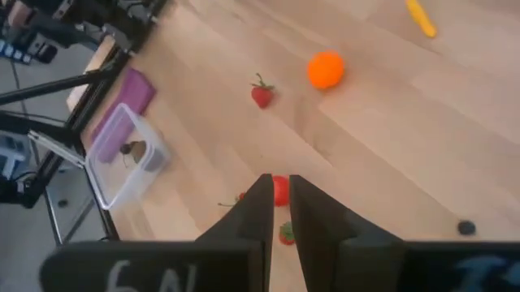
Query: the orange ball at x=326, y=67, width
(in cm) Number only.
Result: 5.1
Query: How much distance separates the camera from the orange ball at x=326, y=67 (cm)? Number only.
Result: 36.3
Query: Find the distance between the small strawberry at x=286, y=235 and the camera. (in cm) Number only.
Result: 35.5
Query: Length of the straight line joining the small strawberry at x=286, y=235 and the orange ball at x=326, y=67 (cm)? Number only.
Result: 23.7
